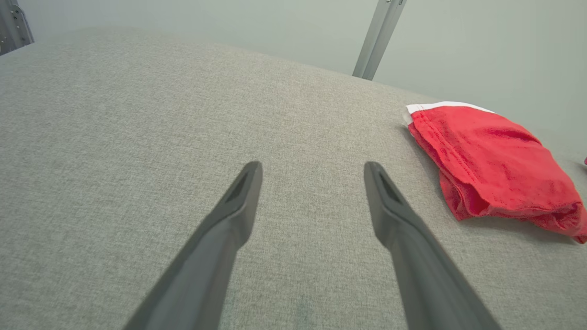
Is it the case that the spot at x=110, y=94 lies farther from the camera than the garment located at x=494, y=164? yes
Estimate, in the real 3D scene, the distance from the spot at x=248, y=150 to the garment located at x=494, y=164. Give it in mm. 227 mm
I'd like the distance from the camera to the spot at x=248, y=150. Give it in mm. 235 mm
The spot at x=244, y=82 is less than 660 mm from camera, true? yes
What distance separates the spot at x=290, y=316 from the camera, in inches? 6.1 in
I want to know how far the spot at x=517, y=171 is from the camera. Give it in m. 0.210 m
